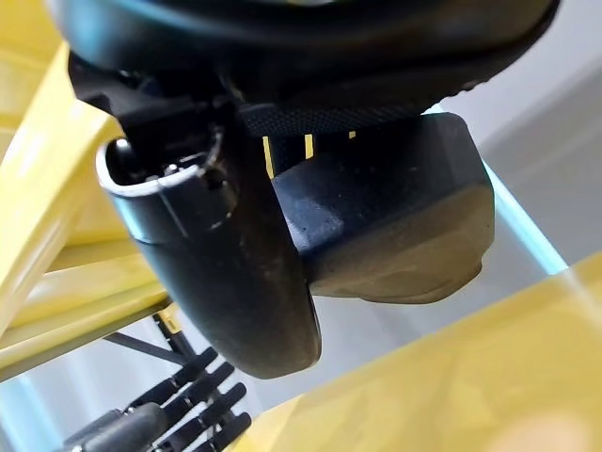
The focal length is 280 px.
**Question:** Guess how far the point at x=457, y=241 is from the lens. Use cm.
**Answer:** Around 9.2 centimeters.

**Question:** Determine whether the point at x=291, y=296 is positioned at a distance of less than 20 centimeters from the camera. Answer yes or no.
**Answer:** Yes.

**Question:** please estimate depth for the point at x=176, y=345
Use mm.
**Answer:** Around 765 millimeters.

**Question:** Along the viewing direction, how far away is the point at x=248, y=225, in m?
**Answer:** Around 0.063 meters.

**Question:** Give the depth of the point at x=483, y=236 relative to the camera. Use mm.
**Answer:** Around 98 millimeters.

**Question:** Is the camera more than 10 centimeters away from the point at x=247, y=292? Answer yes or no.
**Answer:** No.

